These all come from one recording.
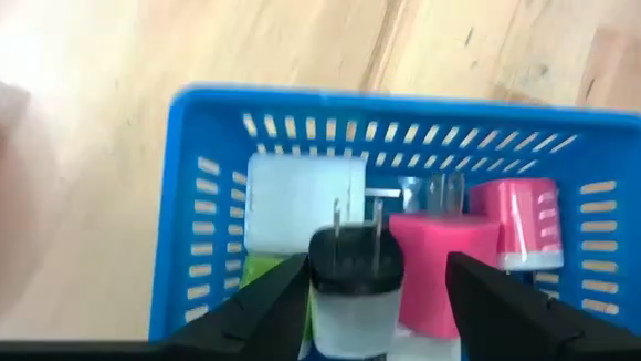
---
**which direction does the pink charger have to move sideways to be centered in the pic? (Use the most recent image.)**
left

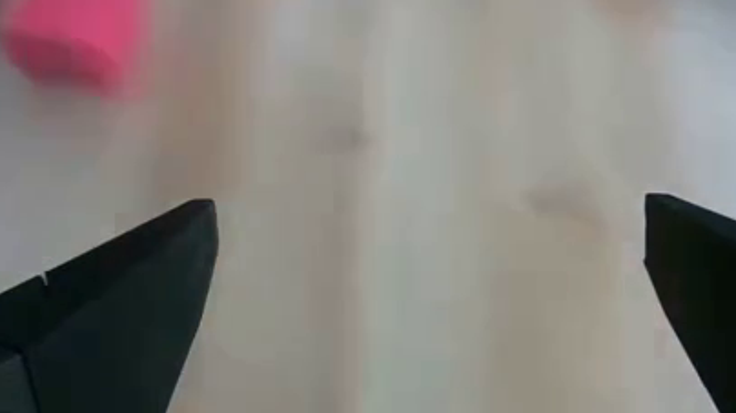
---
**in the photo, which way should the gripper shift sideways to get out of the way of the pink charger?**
right

